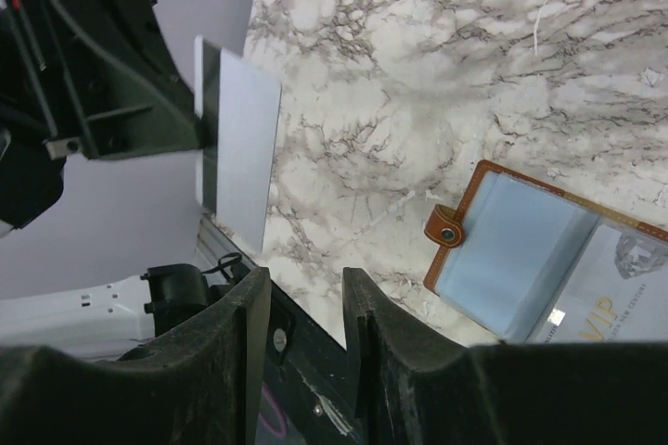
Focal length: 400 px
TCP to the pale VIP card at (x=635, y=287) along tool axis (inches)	0.9
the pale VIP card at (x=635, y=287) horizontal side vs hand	right
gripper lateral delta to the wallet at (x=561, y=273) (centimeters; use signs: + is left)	-14.6
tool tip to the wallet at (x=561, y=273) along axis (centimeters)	4.6
